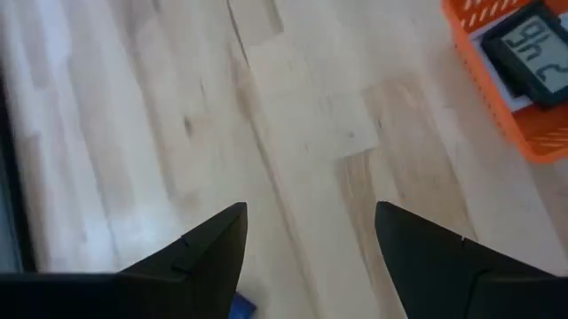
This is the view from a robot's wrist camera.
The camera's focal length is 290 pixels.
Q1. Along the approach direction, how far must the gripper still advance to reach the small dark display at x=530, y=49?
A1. 3.6 in

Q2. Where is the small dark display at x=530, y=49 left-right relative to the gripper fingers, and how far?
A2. 5.5 in to the right

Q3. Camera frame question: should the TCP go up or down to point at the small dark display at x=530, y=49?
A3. up

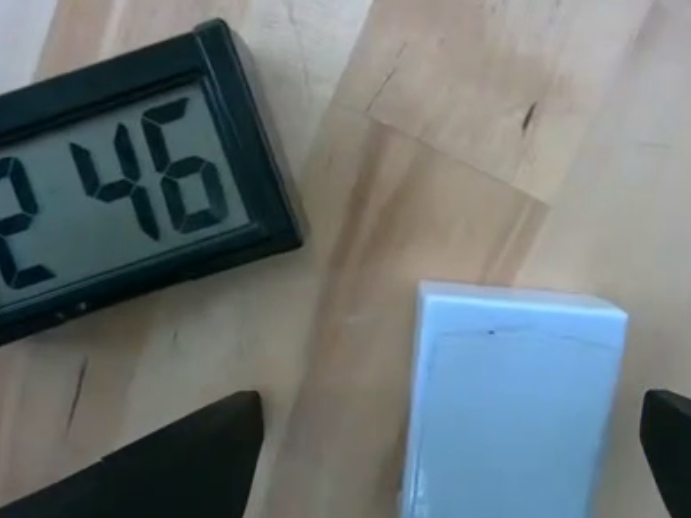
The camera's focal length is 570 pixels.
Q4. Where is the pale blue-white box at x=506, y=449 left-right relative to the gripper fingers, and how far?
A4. 0.3 in to the right

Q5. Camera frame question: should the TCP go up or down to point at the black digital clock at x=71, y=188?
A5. up

